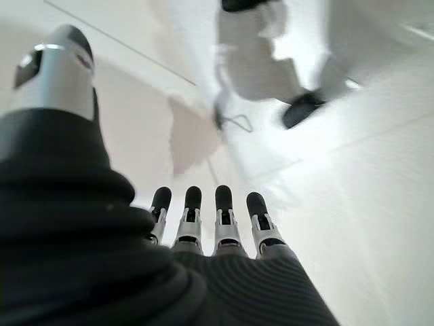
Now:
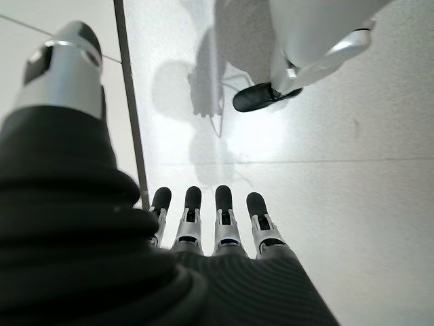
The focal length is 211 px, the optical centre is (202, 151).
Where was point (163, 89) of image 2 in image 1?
[235, 101]
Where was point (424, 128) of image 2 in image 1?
out of view
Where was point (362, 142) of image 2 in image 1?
out of view
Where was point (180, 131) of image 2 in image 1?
[266, 135]
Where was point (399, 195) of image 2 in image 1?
out of view
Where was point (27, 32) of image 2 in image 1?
[144, 65]
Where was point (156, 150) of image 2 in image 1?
[246, 164]
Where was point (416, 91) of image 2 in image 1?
out of view
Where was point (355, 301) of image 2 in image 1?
out of view
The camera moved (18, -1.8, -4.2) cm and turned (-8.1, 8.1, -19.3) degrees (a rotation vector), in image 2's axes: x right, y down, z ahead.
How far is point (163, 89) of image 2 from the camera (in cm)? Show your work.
Match in image 1: (235, 101)
Lens distortion: small
Without the rotation = (235, 101) rotated by (8.1, -8.1, 19.3) degrees = (226, 79)
Parallax in x = 226 - 163 = 63 px
Pixels from centre = 226 - 202 = 24 px
Depth = (focal length * move right - pixels from centre * move ahead) / parallax = (211 * 18 - 24 * (-4.2)) / 63 = (3798 - (-100.8)) / 63 = 3898.8 / 63 = 61.9 cm
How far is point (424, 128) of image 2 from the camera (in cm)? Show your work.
Match in image 1: out of view, so can't triangulate
Depth ~ 57.3 cm
